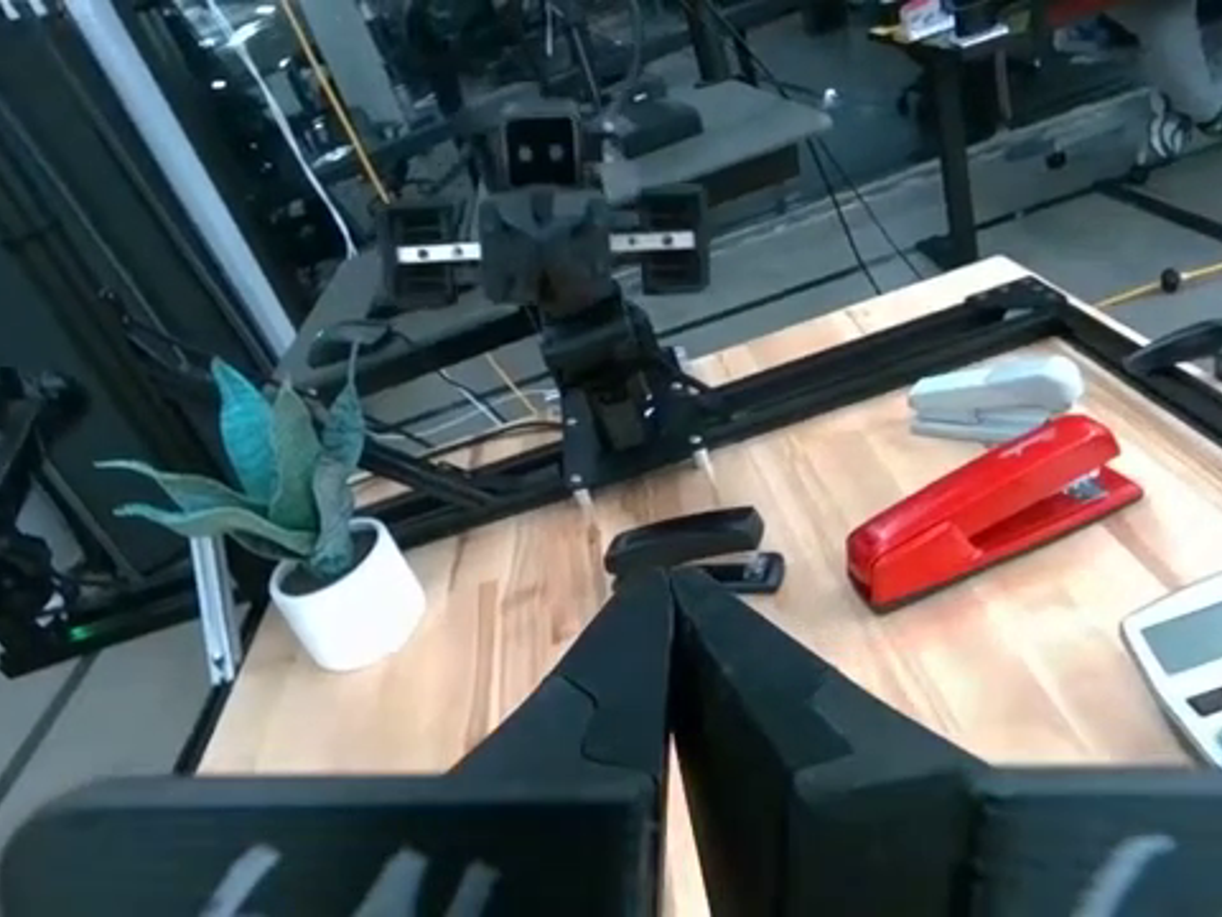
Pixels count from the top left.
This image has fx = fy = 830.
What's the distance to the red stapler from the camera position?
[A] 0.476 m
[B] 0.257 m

A

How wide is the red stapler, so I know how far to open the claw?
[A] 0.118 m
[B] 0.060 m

B

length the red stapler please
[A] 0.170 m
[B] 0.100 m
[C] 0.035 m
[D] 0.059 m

A

